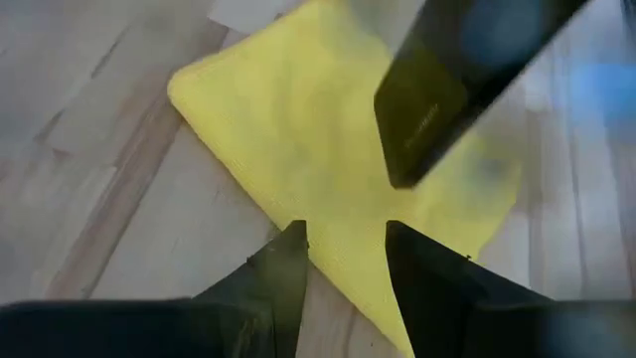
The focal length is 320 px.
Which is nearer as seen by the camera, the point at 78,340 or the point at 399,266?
the point at 78,340

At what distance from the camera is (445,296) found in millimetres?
65

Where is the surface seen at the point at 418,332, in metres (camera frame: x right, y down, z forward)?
(0.024, 0.037, 0.080)

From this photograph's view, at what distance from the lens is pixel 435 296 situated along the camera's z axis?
69 mm

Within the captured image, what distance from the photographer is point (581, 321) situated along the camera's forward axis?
3.6 cm

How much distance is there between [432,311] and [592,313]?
0.040 m

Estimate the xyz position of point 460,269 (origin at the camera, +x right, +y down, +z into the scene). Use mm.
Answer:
(30, 19, 70)

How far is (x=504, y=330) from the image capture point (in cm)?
4.7

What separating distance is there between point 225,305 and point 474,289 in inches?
1.83

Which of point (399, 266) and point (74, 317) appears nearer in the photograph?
point (74, 317)

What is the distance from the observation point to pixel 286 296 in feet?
0.235

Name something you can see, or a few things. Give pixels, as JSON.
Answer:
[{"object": "cloth", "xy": [288, 139]}]

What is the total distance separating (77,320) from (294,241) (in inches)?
2.18

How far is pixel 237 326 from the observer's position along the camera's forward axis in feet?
0.142

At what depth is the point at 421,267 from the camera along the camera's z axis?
0.250 ft

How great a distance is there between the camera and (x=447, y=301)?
65 mm
